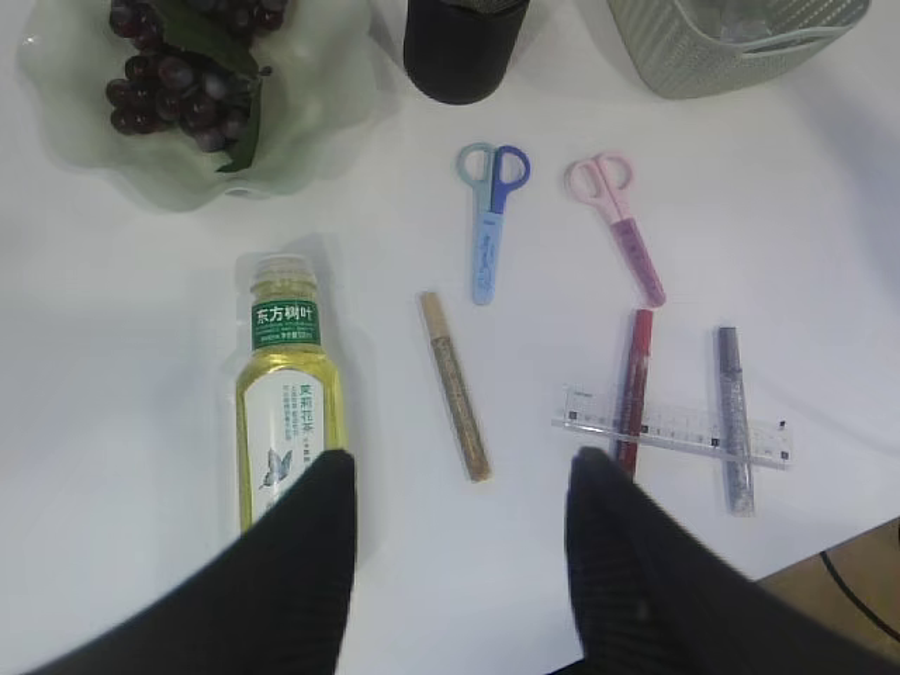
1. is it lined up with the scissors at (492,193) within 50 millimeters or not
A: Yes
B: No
A
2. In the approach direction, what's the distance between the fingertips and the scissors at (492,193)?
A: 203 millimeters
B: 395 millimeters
B
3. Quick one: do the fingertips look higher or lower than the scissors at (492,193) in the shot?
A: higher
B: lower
B
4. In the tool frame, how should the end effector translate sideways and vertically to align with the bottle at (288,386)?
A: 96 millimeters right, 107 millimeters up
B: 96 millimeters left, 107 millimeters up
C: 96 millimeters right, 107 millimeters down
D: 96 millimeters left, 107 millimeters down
D
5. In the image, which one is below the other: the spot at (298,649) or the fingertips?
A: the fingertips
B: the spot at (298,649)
B
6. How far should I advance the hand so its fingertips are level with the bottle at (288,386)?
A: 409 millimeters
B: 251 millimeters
B
